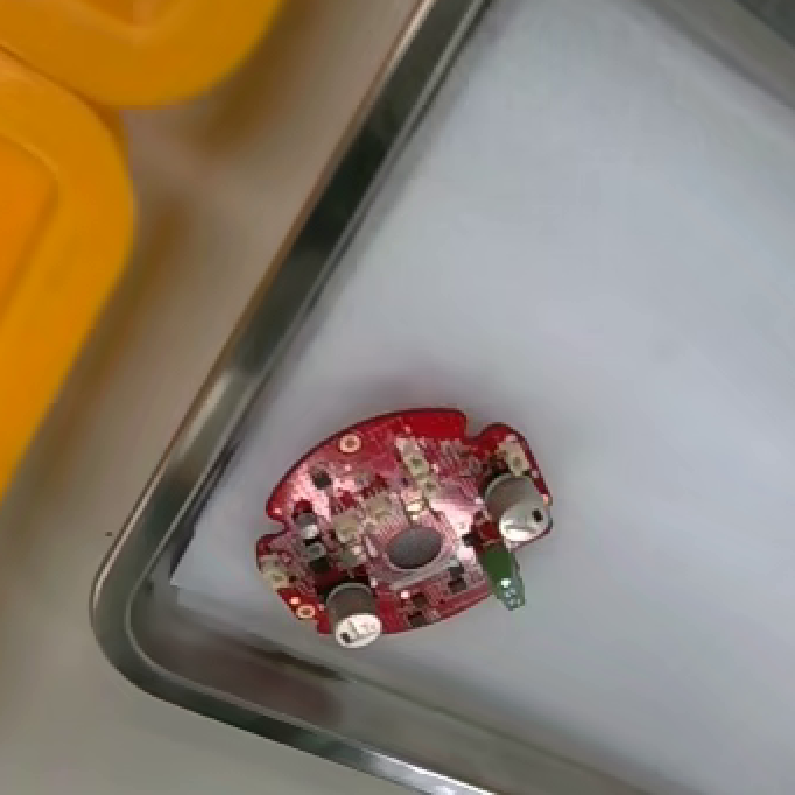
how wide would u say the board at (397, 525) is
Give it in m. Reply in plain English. The board at (397, 525) is roughly 0.093 m across.
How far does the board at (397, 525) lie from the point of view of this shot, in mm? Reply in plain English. The board at (397, 525) sits 287 mm from the camera.
